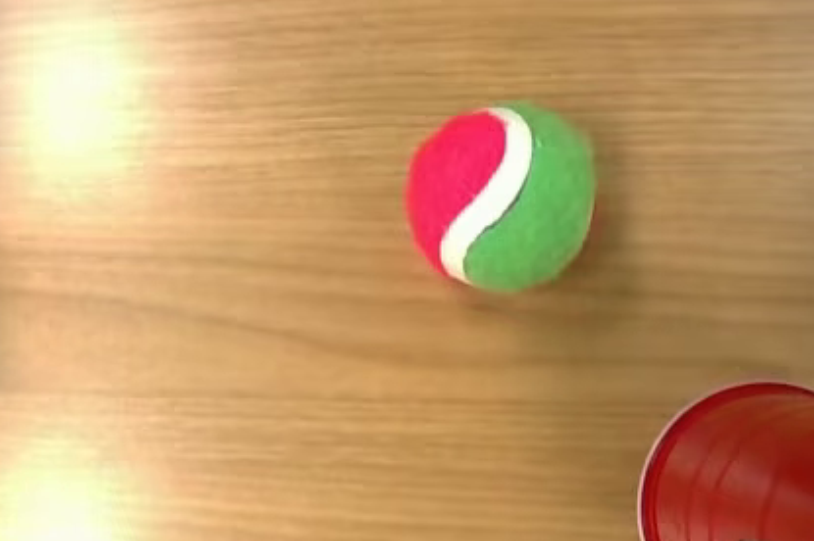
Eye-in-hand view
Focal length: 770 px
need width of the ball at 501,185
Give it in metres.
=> I'd say 0.06 metres.
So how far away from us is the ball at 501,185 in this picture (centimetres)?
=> I'd say 24 centimetres.
